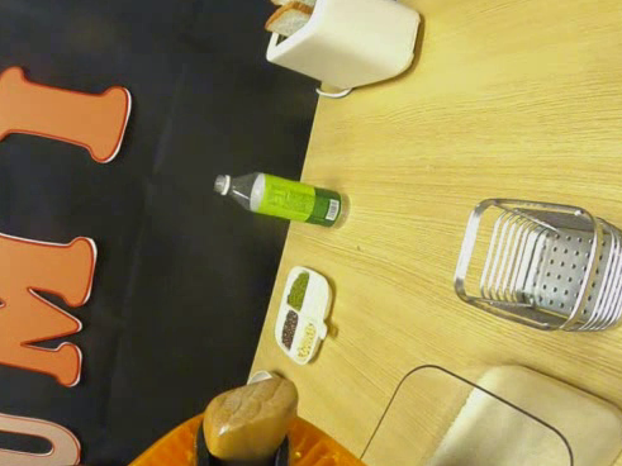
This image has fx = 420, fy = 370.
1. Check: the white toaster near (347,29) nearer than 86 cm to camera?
yes
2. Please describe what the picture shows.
The picture shows a sideways view of a light wood-grain table holding a white toaster with bread, a green-labelled bottle, a divided white dish of small foods and an empty metal basket, with a bread-like item near the gripper and large orange letters on a black backdrop.
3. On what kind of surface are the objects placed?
A light wood-grain tabletop
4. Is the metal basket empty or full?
Empty
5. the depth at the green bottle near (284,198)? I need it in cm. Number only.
54.9
